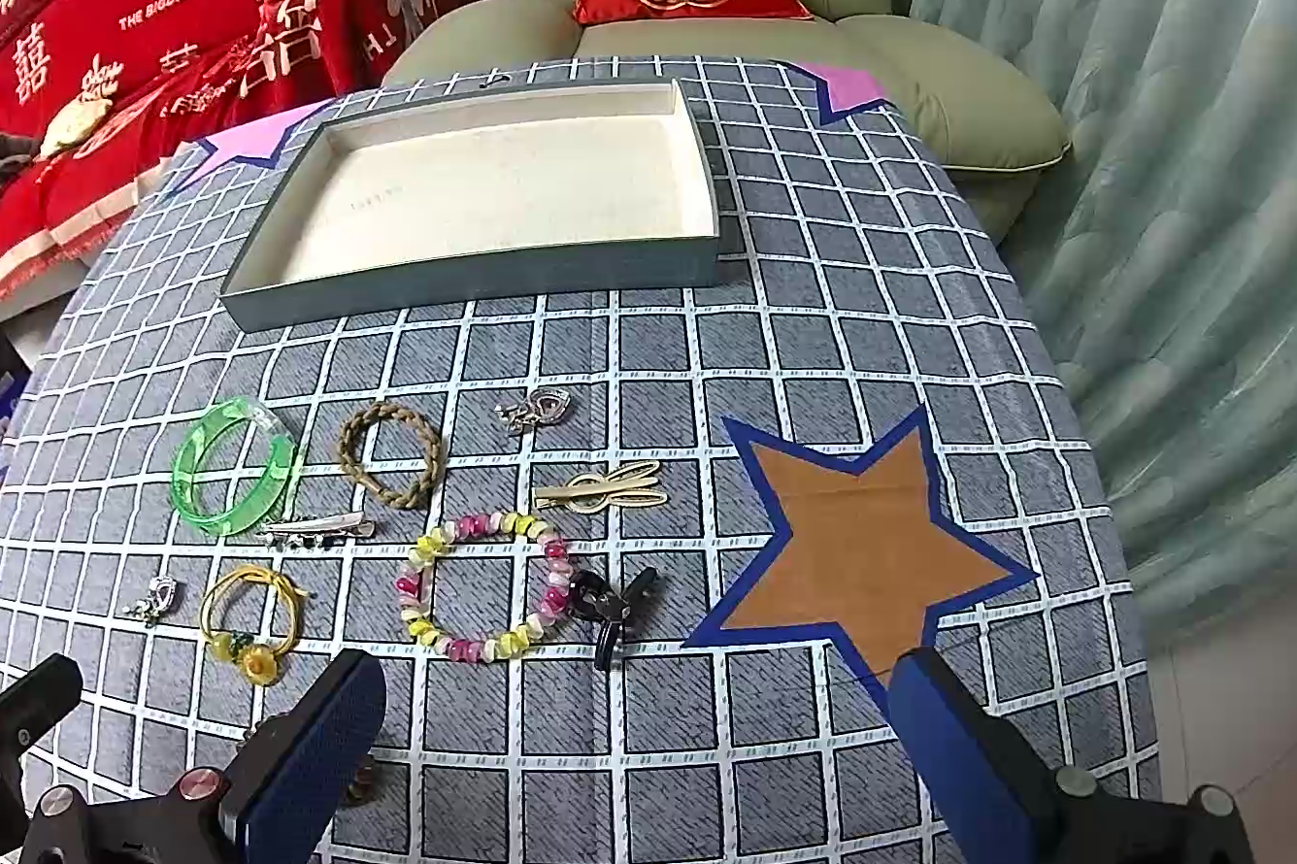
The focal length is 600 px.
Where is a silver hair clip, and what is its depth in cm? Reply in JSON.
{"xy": [545, 407], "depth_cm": 26.8}
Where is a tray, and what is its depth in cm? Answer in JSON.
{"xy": [523, 187], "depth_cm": 34.9}
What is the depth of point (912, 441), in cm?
26.3
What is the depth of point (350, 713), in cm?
9.3
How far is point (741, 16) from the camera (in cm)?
75.9
